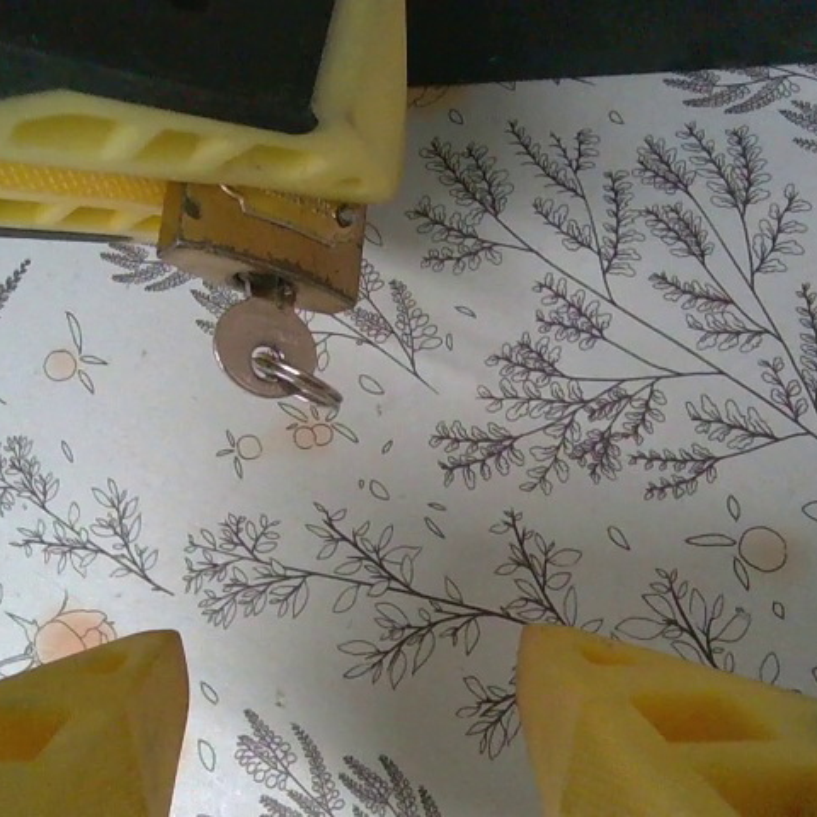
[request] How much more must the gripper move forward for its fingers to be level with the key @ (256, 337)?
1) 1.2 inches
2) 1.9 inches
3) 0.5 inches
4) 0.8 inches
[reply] 1)
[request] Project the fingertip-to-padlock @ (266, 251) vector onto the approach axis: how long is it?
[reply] 0.9 inches
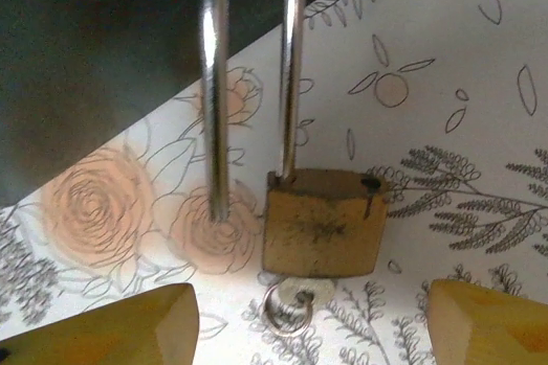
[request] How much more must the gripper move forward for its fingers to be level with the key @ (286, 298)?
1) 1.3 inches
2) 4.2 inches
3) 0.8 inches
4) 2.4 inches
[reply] 3)
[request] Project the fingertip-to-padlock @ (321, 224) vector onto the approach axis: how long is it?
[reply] 0.4 inches
